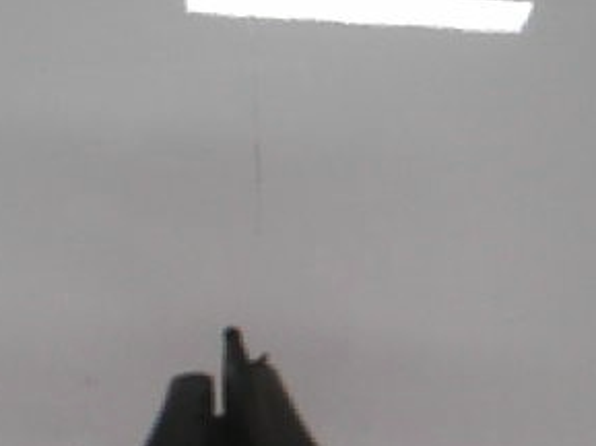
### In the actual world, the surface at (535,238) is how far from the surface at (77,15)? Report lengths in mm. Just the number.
150

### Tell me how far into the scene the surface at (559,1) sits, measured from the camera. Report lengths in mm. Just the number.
300

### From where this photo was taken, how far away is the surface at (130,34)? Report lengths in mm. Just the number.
297

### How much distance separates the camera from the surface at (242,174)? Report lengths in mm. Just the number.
301

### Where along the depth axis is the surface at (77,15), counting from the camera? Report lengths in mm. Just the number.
297

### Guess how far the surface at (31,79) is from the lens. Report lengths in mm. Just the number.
298

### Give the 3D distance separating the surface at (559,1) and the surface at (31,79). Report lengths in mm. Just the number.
157

